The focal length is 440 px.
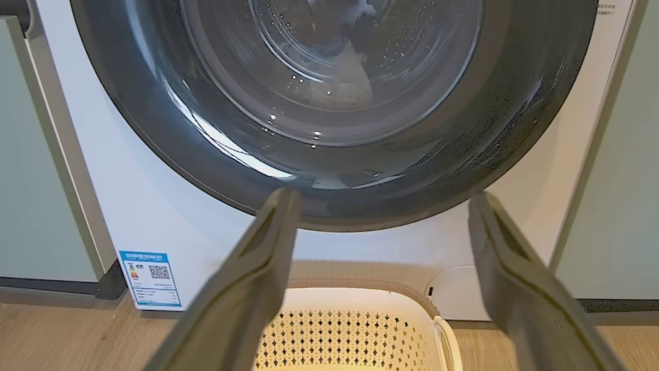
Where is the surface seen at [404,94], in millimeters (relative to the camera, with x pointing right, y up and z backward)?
(80, 97, -463)

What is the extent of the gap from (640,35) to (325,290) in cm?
46.4

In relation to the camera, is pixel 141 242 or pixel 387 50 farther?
pixel 141 242

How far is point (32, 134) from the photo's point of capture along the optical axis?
54.6 cm

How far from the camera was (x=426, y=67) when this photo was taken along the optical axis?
0.440 meters

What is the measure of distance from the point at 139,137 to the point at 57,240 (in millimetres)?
233

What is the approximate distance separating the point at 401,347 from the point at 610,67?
42.7cm

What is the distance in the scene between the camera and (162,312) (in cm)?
75.6

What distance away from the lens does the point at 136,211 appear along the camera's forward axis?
1.960 feet

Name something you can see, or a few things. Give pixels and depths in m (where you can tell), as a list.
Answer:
- glass (342, 91)
- basket (347, 341): 0.619 m
- door (333, 4): 0.434 m

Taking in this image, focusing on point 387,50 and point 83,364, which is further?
point 83,364

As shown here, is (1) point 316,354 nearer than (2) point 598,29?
No

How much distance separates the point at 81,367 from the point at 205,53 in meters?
0.503

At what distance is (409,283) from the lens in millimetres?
631

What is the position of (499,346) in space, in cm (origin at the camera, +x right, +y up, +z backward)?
(25.6, -24.3, -66.3)

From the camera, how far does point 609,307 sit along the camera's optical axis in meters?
0.642

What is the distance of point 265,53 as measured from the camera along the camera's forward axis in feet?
1.565

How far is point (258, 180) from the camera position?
51.3 cm
